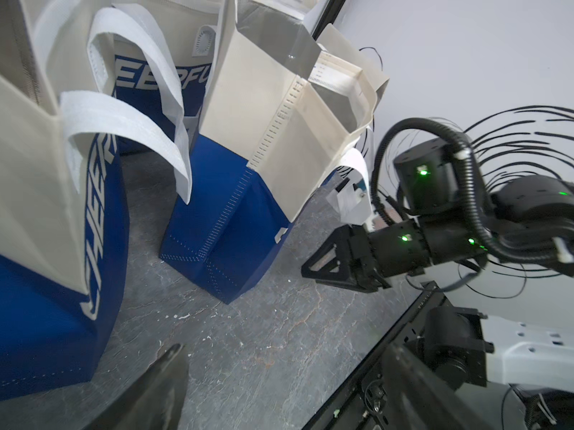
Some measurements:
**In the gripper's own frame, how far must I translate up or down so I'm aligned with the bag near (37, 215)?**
Up by 5.0 cm.

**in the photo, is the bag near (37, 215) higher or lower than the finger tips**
Higher.

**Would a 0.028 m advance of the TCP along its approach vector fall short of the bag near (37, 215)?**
No.

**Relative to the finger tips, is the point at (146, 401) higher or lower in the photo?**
Lower.

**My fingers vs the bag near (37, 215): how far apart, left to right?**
Left by 8.8 cm.

